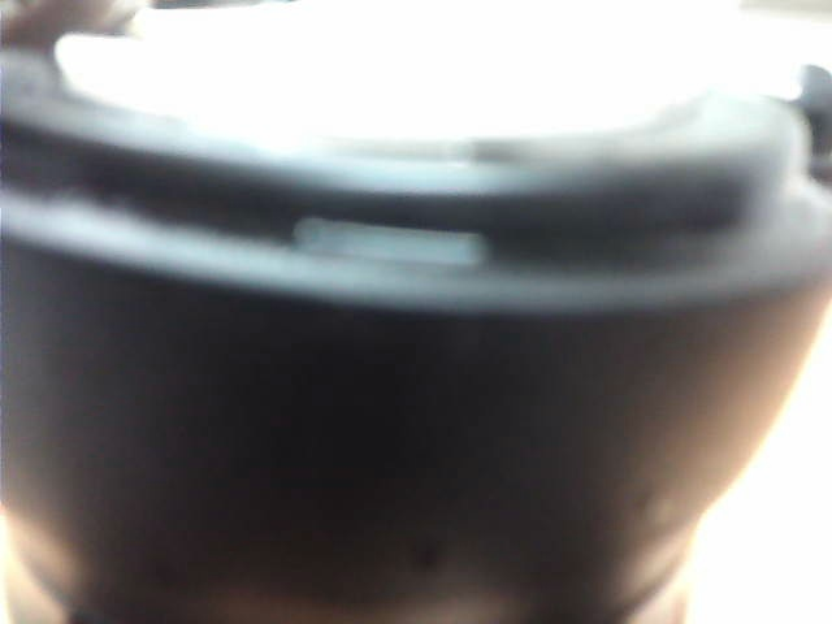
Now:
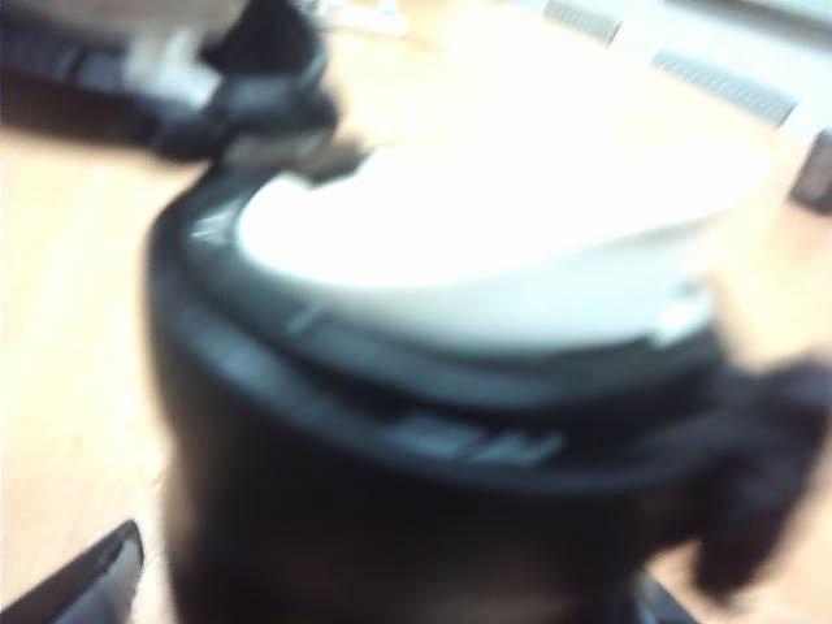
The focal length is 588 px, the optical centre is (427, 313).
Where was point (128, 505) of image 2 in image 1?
out of view
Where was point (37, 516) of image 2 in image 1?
out of view
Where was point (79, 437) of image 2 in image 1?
out of view
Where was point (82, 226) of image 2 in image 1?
out of view
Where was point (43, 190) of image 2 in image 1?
out of view
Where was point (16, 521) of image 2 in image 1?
out of view
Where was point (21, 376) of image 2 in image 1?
out of view
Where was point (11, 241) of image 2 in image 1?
out of view
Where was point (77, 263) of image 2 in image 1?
out of view
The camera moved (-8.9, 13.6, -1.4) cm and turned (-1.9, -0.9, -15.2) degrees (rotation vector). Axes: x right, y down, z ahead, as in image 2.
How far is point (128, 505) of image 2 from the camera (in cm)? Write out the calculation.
Same point in image 1: out of view, so can't triangulate
Estimated depth ≈ 26.2 cm
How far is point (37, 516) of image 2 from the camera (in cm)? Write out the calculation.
Same point in image 1: out of view, so can't triangulate
Estimated depth ≈ 25.0 cm
